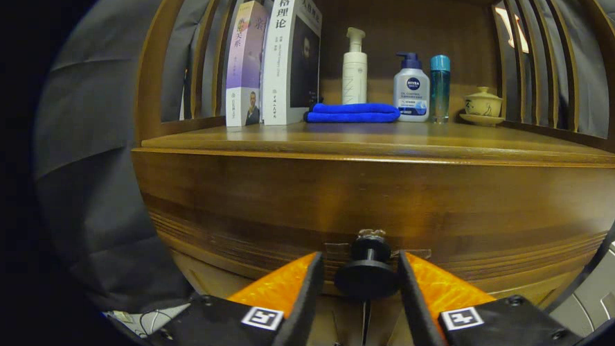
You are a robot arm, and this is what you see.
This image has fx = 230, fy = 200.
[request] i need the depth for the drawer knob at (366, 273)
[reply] approximately 0.118 meters
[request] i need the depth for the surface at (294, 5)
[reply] approximately 0.248 meters
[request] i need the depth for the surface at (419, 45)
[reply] approximately 0.369 meters
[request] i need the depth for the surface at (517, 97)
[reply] approximately 0.267 meters
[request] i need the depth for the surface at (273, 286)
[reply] approximately 0.106 meters
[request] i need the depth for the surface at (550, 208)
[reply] approximately 0.093 meters
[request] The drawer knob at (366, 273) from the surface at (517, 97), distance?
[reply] approximately 0.450 meters
